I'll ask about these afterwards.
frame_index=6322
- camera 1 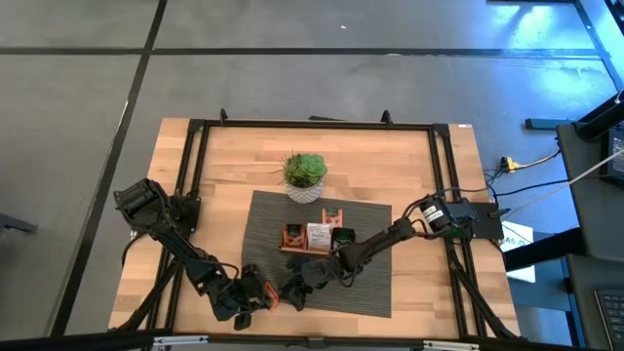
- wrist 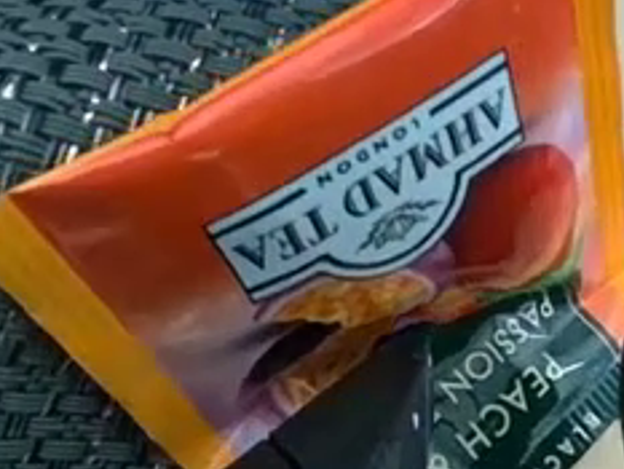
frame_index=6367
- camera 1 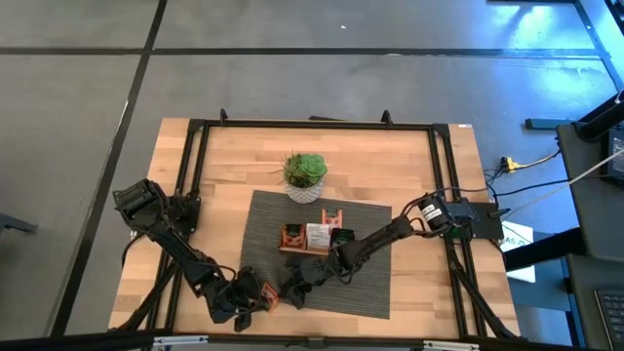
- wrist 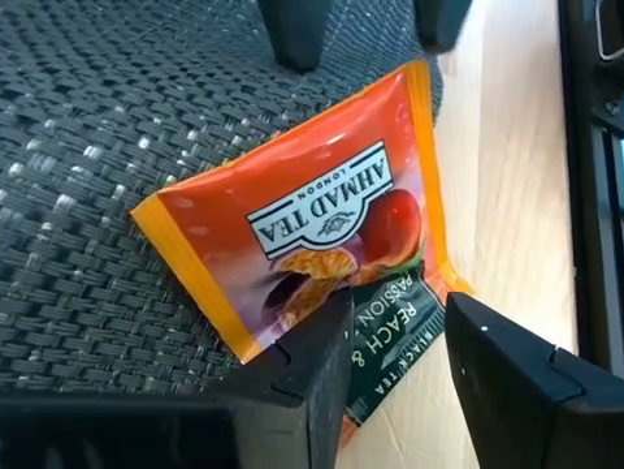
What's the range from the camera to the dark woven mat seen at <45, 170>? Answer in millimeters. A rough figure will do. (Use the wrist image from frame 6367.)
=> 94 mm.
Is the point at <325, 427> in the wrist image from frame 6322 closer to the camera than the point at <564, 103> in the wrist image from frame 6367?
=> Yes.
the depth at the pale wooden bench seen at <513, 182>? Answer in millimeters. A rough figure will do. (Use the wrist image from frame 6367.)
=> 147 mm.
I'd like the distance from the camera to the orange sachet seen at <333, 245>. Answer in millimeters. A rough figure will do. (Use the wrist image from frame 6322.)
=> 87 mm.
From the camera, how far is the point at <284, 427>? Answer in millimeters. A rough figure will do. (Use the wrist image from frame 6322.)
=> 79 mm.
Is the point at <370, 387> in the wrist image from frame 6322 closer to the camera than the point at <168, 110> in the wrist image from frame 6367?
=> Yes.
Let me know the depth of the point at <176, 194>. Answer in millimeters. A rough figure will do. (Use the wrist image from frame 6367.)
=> 80 mm.
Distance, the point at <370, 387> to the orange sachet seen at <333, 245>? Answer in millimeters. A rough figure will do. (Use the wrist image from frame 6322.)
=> 15 mm.
